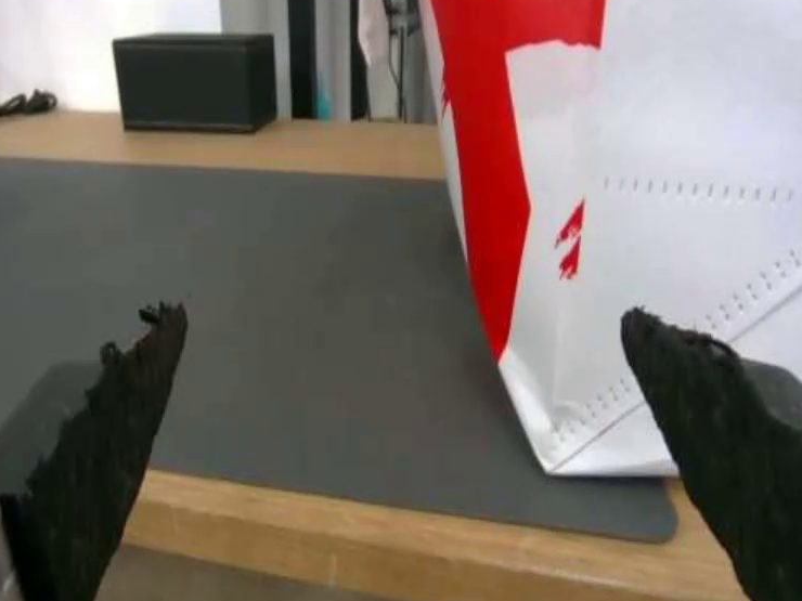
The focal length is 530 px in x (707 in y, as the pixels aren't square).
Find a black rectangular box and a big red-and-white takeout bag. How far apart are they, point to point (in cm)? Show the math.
Black rectangular box: pixel (181, 80), depth ≈ 74.0 cm
Big red-and-white takeout bag: pixel (661, 96), depth ≈ 18.8 cm
Offset across the image ≈ 41.1 cm
Depth offset = 74.0 − 18.8 = 55.2 cm
Distance = √(offset across the image² + depth offset²) = √(41.1² + 55.2²) = 68.8 cm
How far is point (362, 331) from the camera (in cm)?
32.8
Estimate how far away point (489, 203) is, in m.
0.240
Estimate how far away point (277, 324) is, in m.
0.337
